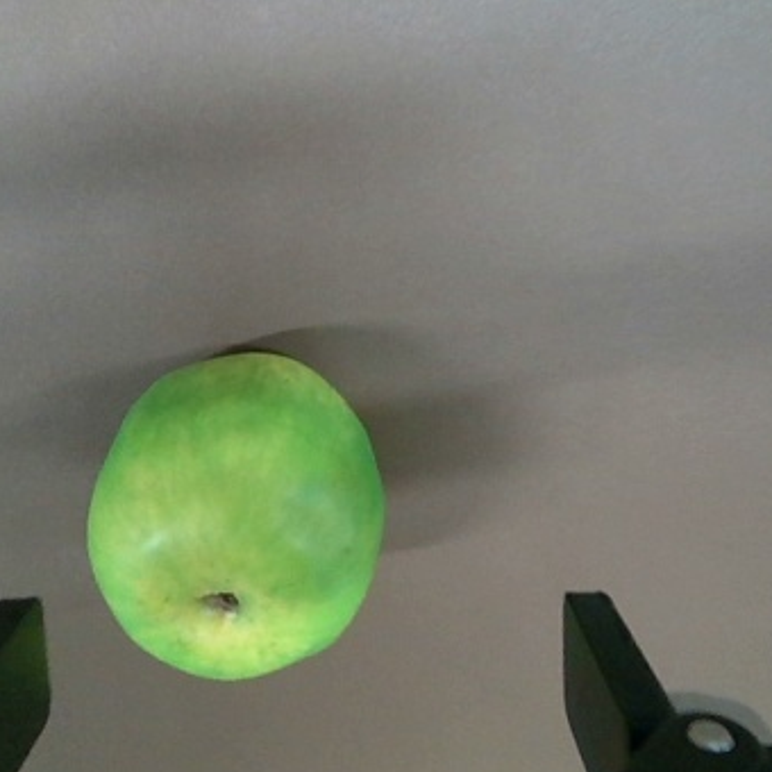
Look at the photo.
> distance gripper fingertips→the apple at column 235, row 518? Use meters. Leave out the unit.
0.044
